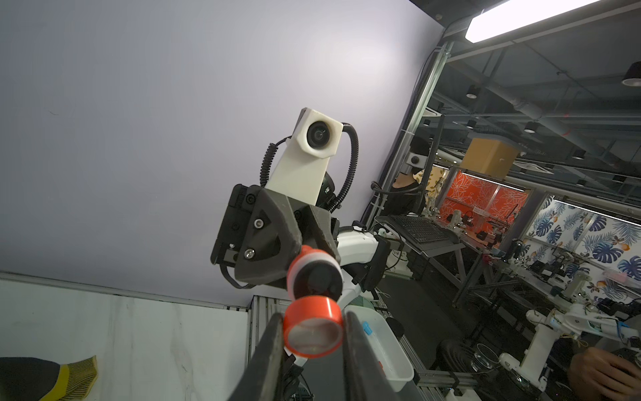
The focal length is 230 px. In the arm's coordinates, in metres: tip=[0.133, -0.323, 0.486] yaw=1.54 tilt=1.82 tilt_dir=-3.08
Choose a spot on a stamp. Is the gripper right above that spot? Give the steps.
Stamp: pixel (313, 274)
Where the gripper would land: (315, 325)
Offset right in the image ≈ -0.005 m
Offset up in the image ≈ 0.012 m
Image right, in the arm's axes = (cos(yaw), sin(yaw)) = (cos(1.54), sin(1.54)) = (0.031, 1.000)
Image up, in the arm's axes = (-sin(yaw), cos(yaw)) = (-1.000, 0.031)
Move = offset right × image right + offset up × image up = -0.005 × (0.031, 1.000) + 0.012 × (-1.000, 0.031) = (-0.012, -0.005) m
Goal = tip + move = (0.133, -0.323) + (-0.012, -0.005) = (0.121, -0.328) m
Distance to move = √((-0.012)² + (-0.005)²) = 0.013 m
Lined up (within 0.02 m)? 0.013 < 0.02, so yes
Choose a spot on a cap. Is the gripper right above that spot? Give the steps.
Cap: pixel (312, 333)
Where the gripper would land: (315, 325)
Offset right in the image ≈ -0.002 m
Offset up in the image ≈ -0.008 m
Image right, in the arm's axes = (cos(yaw), sin(yaw)) = (cos(1.54), sin(1.54)) = (0.031, 1.000)
Image up, in the arm's axes = (-sin(yaw), cos(yaw)) = (-1.000, 0.031)
Move = offset right × image right + offset up × image up = -0.002 × (0.031, 1.000) + (-0.008) × (-1.000, 0.031) = (0.008, -0.002) m
Goal = tip + move = (0.133, -0.323) + (0.008, -0.002) = (0.141, -0.325) m
Distance to move = √(0.008² + (-0.002)²) = 0.008 m
Lined up (within 0.02 m)? 0.008 < 0.02, so yes
